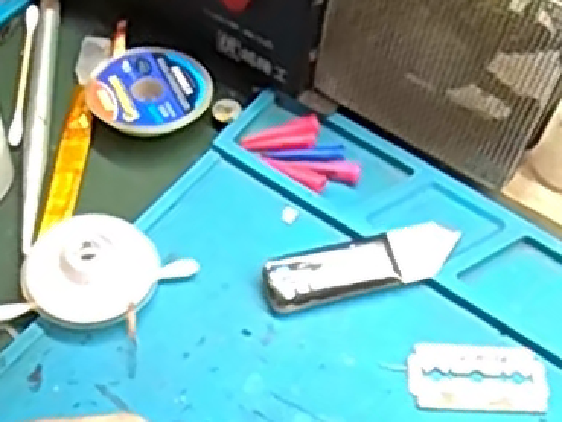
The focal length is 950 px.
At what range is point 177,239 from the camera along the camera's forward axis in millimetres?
325

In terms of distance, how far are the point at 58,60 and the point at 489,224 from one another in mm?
173

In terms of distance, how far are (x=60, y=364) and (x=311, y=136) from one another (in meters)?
0.124

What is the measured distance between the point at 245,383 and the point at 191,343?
23 mm

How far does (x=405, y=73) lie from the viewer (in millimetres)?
335

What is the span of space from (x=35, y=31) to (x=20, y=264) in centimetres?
11.1

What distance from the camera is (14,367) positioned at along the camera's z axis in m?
0.294

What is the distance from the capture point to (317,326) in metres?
0.310

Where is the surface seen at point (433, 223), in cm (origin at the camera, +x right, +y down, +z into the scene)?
(5.1, 0.5, 32.9)

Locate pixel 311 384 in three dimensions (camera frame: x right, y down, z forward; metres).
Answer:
(0.010, 0.055, 0.298)

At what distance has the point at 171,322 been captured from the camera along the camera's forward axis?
30.6 centimetres

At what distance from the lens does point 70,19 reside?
1.272 feet

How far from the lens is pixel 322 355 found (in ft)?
1.000

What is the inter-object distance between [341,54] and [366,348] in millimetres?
105

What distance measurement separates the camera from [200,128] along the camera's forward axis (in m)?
0.350

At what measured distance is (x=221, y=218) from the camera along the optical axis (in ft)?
1.094

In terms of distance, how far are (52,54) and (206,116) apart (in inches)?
2.76

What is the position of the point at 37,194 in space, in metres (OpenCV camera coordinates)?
(-0.086, -0.006, 0.331)
